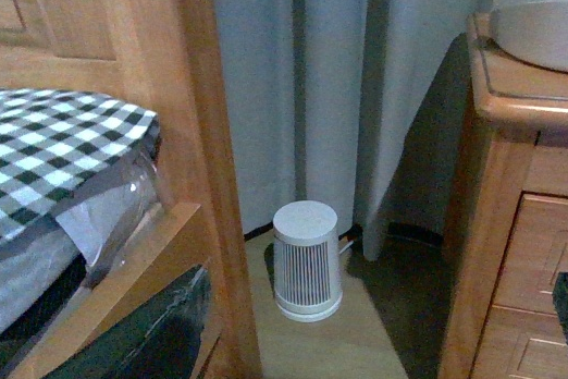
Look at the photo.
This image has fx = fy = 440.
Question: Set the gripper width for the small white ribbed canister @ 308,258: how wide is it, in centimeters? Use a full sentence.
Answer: The small white ribbed canister @ 308,258 has a width of 11.9 cm.

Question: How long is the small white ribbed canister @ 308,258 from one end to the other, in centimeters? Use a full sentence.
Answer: The longest measurement of the small white ribbed canister @ 308,258 is around 22.2 cm.

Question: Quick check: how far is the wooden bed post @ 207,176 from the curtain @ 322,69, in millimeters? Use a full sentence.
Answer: Between the wooden bed post @ 207,176 and the curtain @ 322,69, the distance is 406 mm.

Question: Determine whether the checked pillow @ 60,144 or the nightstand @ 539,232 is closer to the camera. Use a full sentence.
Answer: Between the checked pillow @ 60,144 and the nightstand @ 539,232, the one more in the foreground is the checked pillow.

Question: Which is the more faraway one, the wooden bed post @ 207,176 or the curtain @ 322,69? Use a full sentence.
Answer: Ranking the wooden bed post @ 207,176 and the curtain @ 322,69 by depth, the farther comes out as the curtain.

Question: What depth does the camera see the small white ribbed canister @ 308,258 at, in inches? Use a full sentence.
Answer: The estimated depth of the small white ribbed canister @ 308,258 from the camera is 29.4 in.

